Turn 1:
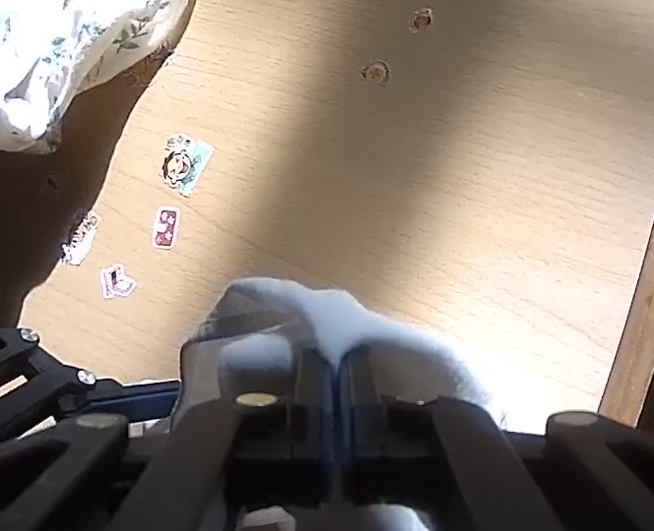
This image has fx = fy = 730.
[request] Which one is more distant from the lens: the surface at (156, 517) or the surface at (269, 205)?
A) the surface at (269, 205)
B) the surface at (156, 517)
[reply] A) the surface at (269, 205)
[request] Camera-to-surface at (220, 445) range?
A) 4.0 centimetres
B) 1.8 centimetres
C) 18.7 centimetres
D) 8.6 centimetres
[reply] D) 8.6 centimetres
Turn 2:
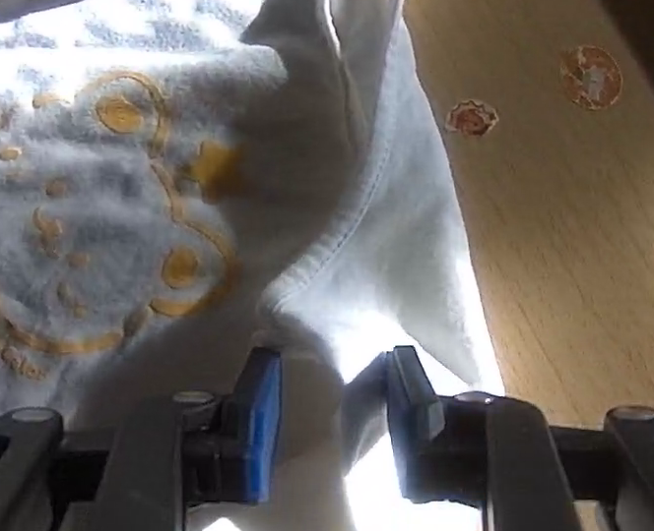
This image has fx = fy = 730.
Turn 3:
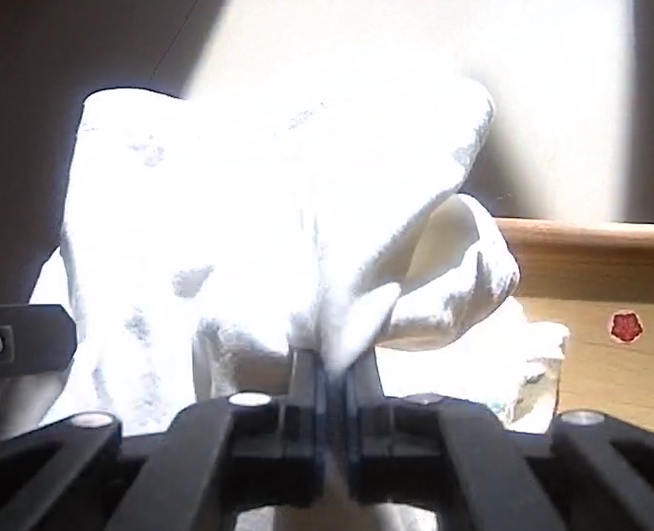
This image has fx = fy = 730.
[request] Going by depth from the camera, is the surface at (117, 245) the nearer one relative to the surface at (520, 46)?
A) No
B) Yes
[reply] B) Yes
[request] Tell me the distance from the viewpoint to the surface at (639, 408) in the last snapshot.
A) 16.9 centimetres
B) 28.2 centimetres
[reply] B) 28.2 centimetres
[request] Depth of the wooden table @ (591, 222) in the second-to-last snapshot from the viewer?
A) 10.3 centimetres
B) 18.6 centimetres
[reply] B) 18.6 centimetres
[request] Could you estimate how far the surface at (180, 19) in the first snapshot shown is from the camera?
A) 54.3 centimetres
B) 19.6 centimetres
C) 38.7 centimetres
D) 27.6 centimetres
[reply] C) 38.7 centimetres
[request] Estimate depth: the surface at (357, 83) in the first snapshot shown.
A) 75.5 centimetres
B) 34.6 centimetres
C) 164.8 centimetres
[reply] B) 34.6 centimetres
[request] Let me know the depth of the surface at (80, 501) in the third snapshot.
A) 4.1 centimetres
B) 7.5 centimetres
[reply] B) 7.5 centimetres
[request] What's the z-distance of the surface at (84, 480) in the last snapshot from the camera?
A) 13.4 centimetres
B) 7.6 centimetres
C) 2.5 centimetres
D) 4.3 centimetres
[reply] B) 7.6 centimetres
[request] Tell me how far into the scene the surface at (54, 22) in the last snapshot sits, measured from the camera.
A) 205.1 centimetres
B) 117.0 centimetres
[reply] B) 117.0 centimetres
